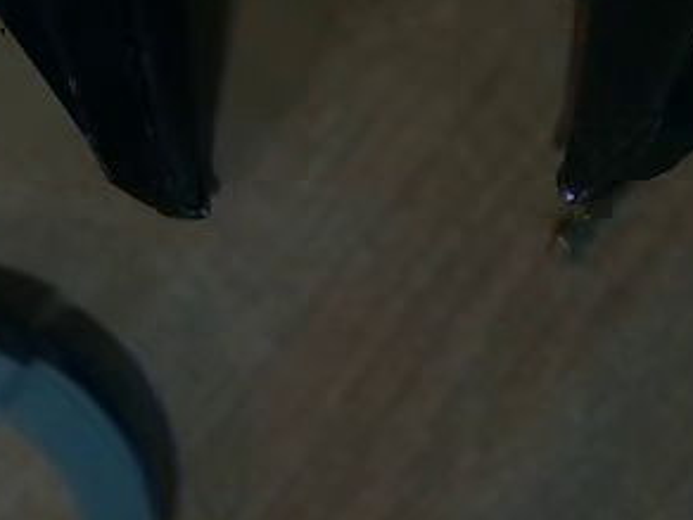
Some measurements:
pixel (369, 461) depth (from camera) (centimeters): 13.5
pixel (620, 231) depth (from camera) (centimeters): 13.4
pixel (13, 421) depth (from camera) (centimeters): 10.8
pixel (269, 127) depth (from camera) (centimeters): 11.5
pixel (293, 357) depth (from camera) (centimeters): 12.6
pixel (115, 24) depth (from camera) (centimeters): 8.0
